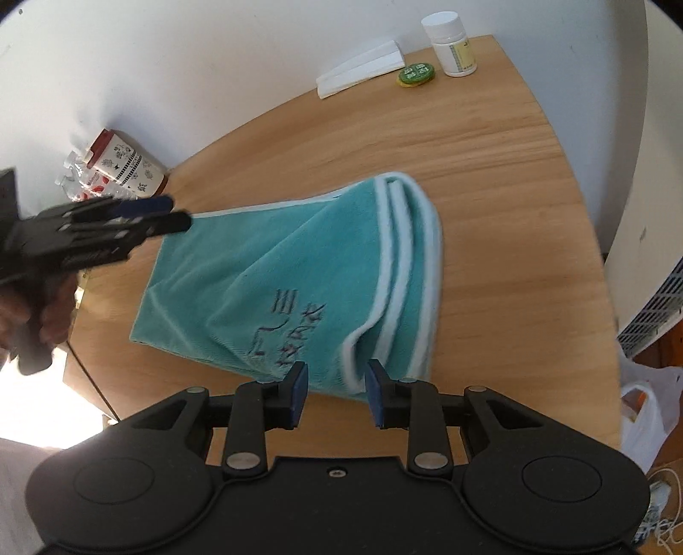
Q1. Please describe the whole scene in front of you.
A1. A teal towel with white edging and dark stitched characters lies partly folded on a wooden table, with my black gripper in front of it. Along the back are a small white bottle, a round green item and some folded white paper or tissue, while a patterned container with a dark red top stands at the far left. Another black gripper reaches in from the left with a hand behind it, and a white plastic bag is off to the right.

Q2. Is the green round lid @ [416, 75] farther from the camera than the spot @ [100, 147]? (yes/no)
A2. No

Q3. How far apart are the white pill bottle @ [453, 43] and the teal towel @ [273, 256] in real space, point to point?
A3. About 11.1 inches

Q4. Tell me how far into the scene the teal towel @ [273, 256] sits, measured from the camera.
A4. About 10.3 inches

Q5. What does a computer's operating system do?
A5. It manages the computer's hardware and lets other programs run and share its resources.

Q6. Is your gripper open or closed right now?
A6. It's open.

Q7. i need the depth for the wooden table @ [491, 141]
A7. About 8.5 inches

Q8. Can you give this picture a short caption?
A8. Partly folded teal towel on a wooden table

